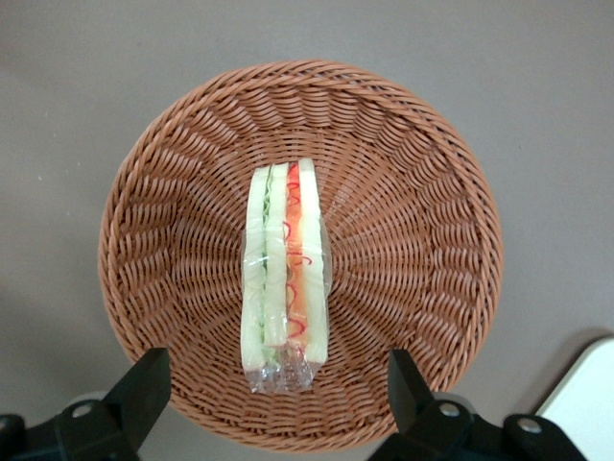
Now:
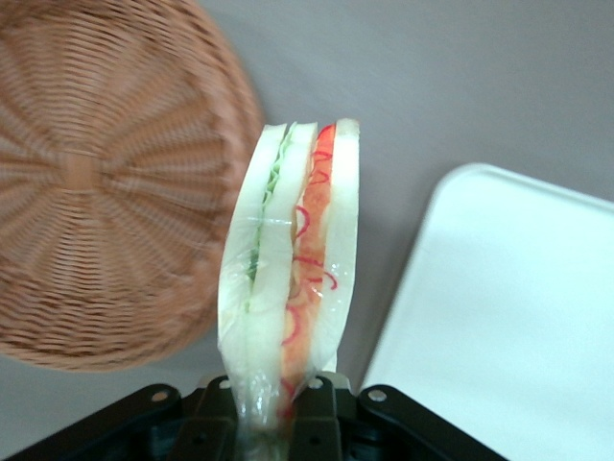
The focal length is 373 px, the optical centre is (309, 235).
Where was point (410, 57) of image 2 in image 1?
[595, 238]
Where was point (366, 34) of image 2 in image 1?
[567, 212]
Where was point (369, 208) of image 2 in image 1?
[523, 348]
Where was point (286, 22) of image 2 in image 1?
[507, 185]
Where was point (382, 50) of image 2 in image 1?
[575, 227]
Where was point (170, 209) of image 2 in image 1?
[364, 313]
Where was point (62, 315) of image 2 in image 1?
[235, 383]
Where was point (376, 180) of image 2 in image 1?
[536, 326]
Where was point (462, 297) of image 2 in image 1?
[578, 440]
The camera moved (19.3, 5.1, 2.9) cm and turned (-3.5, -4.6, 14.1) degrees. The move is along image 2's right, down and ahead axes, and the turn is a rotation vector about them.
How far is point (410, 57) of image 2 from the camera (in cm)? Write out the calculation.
Match in image 1: (595, 238)
Lens distortion: small
Without the rotation = (595, 238) rotated by (3.5, 4.6, -14.1) degrees = (636, 136)
Parallax in x = 636 - 410 = 226 px
Pixels from centre = 636 - 309 = 327 px
Depth = (focal length * move right - pixels from centre * move ahead) / parallax = (373 * 19.3 - 327 * 2.9) / 226 = (7198.9 - 948.3) / 226 = 6250.6 / 226 = 27.7 cm
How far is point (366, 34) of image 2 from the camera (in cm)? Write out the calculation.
Match in image 1: (567, 212)
Lens distortion: small
Without the rotation = (567, 212) rotated by (3.5, 4.6, -14.1) degrees = (599, 116)
Parallax in x = 599 - 366 = 233 px
Pixels from centre = 599 - 309 = 290 px
Depth = (focal length * move right - pixels from centre * move ahead) / parallax = (373 * 19.3 - 290 * 2.9) / 233 = (7198.9 - 841) / 233 = 6357.9 / 233 = 27.3 cm
